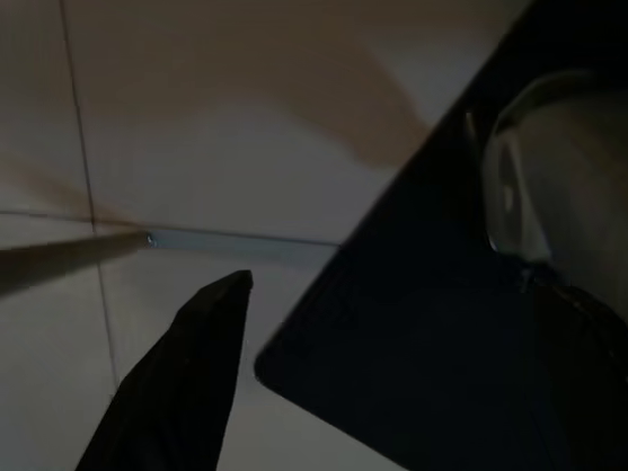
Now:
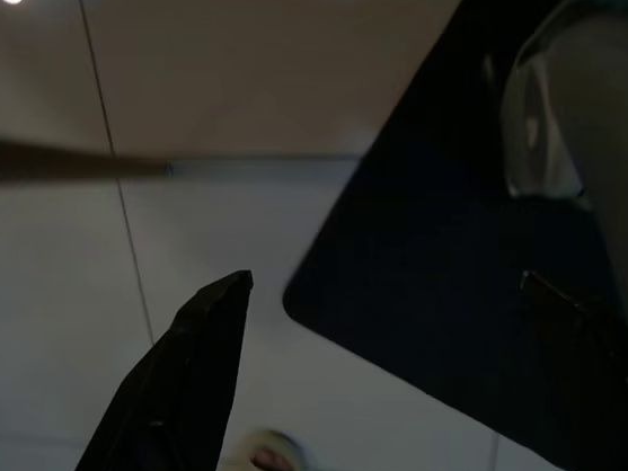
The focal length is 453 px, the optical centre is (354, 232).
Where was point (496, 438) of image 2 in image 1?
out of view
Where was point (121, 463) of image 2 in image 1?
on the gripper
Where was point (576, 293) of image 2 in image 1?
on the gripper
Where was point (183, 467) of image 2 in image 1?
on the gripper
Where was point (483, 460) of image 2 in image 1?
out of view
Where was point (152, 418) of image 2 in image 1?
on the gripper
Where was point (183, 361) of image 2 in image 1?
on the gripper
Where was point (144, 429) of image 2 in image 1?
on the gripper
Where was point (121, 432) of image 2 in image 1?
on the gripper
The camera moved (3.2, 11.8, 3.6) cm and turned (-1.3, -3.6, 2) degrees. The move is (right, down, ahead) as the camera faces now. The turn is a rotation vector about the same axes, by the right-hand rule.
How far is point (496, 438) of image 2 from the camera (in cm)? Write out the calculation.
In image 1: out of view, so can't triangulate
Depth by eye ≈ 57.0 cm
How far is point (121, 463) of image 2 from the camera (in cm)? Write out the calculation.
In image 1: it moves with the camera, so can't triangulate
Depth by eye ≈ 6.2 cm
